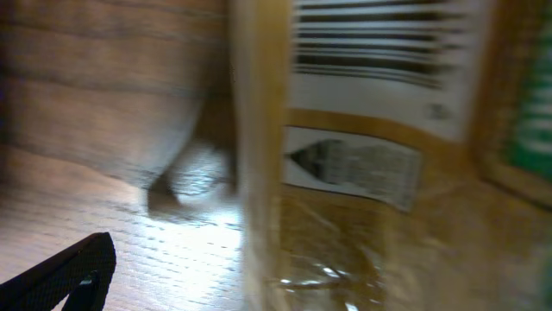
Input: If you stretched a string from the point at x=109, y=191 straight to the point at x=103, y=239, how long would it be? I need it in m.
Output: 0.03 m
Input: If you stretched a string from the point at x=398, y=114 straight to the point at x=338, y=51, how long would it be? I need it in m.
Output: 0.03 m
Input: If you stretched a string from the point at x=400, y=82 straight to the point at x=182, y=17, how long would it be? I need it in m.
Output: 0.07 m
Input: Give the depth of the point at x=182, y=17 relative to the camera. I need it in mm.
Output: 89 mm
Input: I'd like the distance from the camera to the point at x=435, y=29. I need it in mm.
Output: 76 mm
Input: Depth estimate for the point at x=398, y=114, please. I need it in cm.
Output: 9 cm
